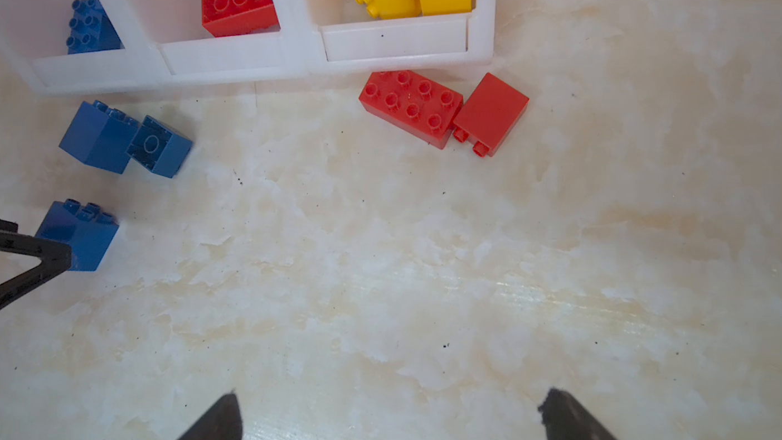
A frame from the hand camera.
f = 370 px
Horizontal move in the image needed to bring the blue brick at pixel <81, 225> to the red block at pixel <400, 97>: right.
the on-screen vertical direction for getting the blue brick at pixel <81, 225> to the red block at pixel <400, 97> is up
